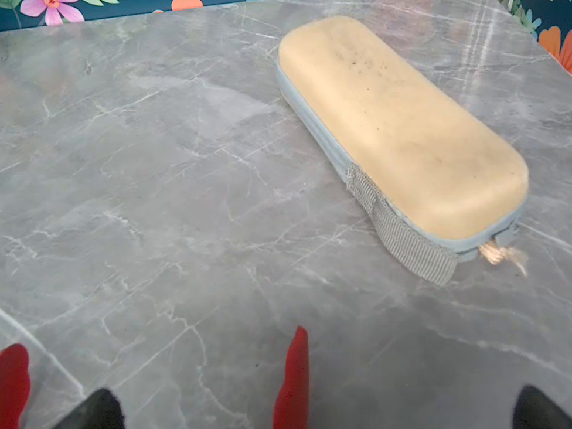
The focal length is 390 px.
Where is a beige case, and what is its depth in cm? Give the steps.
Pixel: (404, 129)
Endpoints: (276, 57), (524, 260)
Apparent size = sqrt((524 - 276)^2 + (260 - 57)^2) = 320 px
Physical size ≈ 17.9 cm
Distance from the camera = focal length * physical size / apparent size = 390 * 17.9 / 320 = 21.8 cm
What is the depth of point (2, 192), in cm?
24.3
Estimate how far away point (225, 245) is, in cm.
21.3
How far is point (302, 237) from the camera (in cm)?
21.4
